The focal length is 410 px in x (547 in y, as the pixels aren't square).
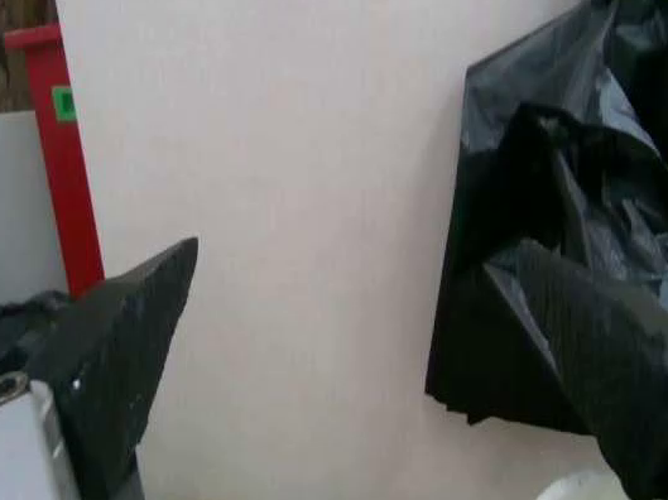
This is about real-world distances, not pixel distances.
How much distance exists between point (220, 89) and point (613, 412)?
17.62 inches

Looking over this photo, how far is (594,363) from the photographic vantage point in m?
0.092

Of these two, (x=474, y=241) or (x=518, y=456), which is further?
(x=518, y=456)

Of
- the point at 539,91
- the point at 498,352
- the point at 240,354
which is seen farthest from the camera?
the point at 240,354

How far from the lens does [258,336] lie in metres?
0.537

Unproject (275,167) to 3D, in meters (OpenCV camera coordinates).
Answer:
(-0.067, -0.072, 0.479)

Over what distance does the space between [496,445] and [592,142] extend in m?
0.346

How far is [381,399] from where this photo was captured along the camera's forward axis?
0.548 meters

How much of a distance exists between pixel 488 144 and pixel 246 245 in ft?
0.942

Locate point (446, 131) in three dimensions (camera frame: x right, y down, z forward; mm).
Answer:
(125, -98, 457)

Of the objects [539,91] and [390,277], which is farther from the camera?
[390,277]

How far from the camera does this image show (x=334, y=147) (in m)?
0.469

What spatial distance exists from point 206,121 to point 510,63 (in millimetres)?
327

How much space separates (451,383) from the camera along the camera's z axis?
1.552 feet

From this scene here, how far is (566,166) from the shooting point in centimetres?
34.3

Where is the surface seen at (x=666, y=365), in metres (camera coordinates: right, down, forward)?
(0.060, 0.016, 0.074)

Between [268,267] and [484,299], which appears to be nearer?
[484,299]

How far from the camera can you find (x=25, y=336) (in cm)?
64.3

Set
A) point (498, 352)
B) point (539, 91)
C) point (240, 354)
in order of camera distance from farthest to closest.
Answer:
1. point (240, 354)
2. point (498, 352)
3. point (539, 91)

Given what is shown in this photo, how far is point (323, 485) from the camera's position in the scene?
0.589 m

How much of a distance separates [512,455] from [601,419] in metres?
0.536

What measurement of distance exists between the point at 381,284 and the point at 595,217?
0.236m

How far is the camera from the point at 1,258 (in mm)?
705
